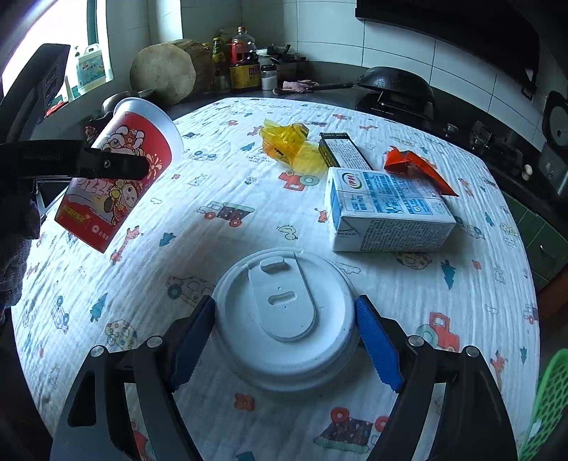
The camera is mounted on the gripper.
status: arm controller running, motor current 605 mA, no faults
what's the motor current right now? 605 mA
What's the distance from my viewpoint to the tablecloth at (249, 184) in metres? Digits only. 0.235
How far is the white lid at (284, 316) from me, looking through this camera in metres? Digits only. 0.107
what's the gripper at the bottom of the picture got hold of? it looks like it's gripping or about to grip the round container with the white lid.
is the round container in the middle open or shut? shut, the lid is on
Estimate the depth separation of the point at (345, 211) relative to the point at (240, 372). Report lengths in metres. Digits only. 0.049
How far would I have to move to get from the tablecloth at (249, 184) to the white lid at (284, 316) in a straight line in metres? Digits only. 0.167
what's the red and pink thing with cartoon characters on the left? it's a cylindrical container with cartoon pictures on it, held tilted by a second black gripper.
